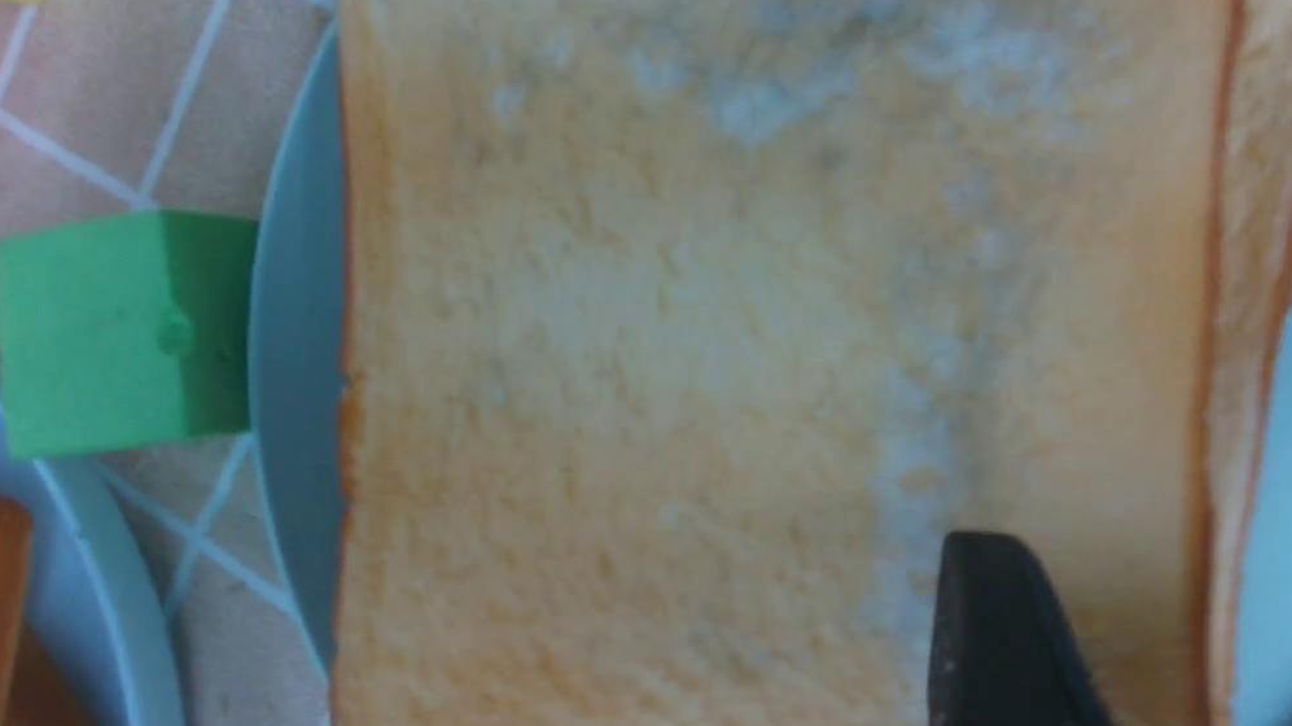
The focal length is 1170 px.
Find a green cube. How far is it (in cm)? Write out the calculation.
Location: (123, 287)
Edges: (119, 217), (144, 445)
Size in the image = sqrt((144 - 119)^2 + (445 - 217)^2) = 229 px
Physical size ≈ 3.4 cm
Distance = focal length * physical size / size in the image = 1170 * 3.4 / 229 = 17.4 cm
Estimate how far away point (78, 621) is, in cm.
20.3
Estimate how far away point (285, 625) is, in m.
0.208
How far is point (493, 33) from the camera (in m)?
0.144
